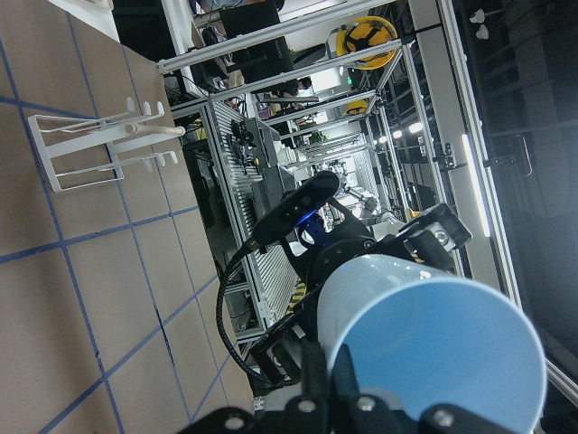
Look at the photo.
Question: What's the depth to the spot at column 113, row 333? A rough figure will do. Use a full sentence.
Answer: From where the picture was taken, the spot at column 113, row 333 is about 78 cm away.

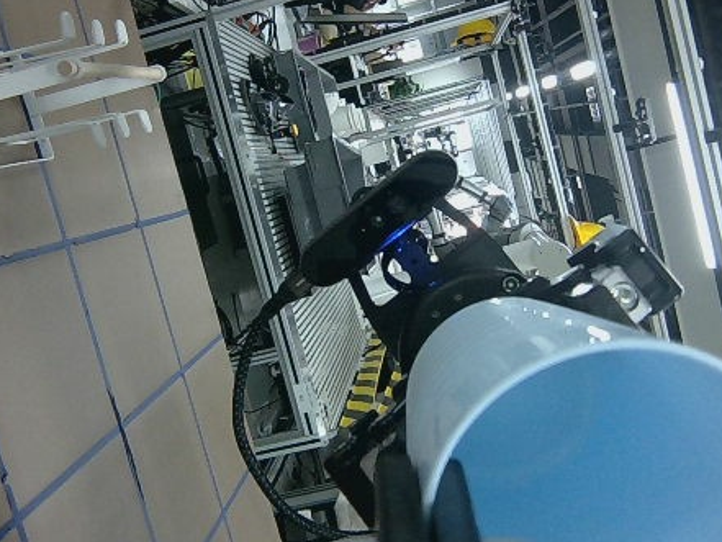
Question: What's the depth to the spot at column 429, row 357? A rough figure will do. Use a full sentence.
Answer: From where the picture was taken, the spot at column 429, row 357 is about 20 cm away.

